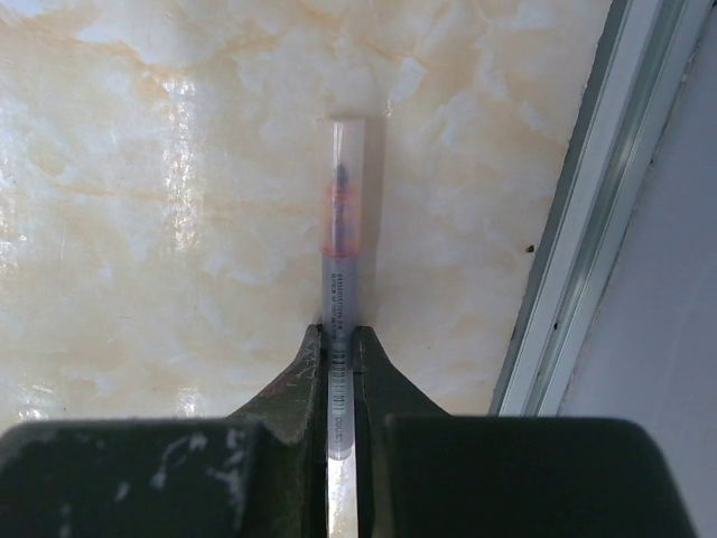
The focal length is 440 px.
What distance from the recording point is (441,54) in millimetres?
120

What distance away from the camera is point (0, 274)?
13.6 cm

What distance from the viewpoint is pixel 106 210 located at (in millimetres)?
131

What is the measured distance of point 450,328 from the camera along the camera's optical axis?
15.6 cm

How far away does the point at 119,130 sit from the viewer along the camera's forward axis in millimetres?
122

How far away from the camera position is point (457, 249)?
0.14 m

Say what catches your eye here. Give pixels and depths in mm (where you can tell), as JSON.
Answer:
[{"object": "clear cap", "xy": [345, 181]}, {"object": "pen barrel", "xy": [338, 291], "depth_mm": 140}]

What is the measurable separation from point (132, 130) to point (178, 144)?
13mm

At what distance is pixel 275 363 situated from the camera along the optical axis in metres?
0.16

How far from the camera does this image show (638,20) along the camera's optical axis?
121 millimetres

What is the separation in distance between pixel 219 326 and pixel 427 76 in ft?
0.34

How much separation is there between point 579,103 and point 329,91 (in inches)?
2.89

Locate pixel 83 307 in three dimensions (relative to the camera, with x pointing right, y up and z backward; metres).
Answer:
(-0.090, -0.011, -0.143)

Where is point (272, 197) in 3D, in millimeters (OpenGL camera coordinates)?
(-26, 23, -133)

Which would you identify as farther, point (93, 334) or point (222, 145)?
point (93, 334)

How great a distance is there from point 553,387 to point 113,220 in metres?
0.19

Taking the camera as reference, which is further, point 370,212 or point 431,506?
point 370,212
